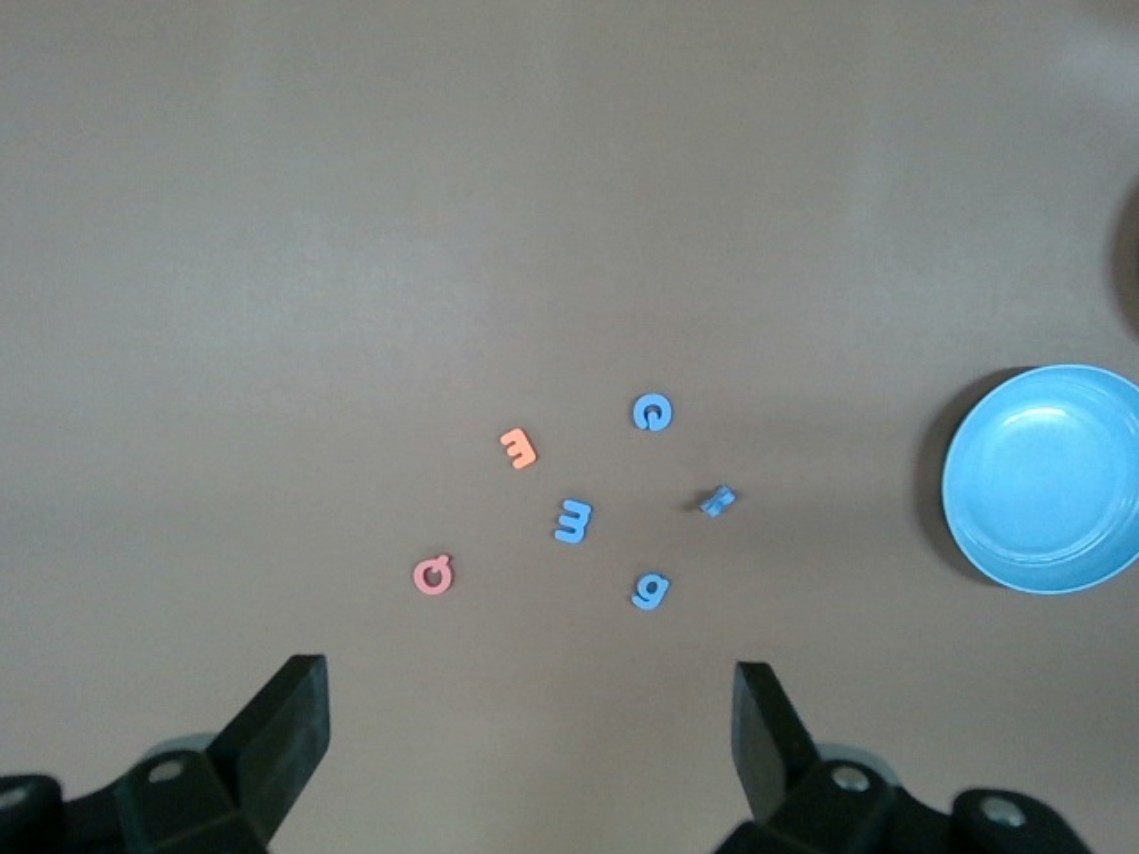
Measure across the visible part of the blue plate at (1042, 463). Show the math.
Physical size ≈ 19.5 cm
Opposite edges: (1041, 369), (1041, 593)
Size in the image = 593 − 369 = 224 px
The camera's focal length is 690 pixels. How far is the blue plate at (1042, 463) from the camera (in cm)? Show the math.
Distance from the camera = focal length × physical size / size in the image = 690 × 19.5 / 224 = 60.1 cm
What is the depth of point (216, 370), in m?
0.592
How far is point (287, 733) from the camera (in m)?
0.129
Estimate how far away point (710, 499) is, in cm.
59.9
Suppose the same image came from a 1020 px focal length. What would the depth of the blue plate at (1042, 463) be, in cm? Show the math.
Distance from the camera = focal length × physical size / size in the image = 1020 × 19.5 / 224 = 88.8 cm
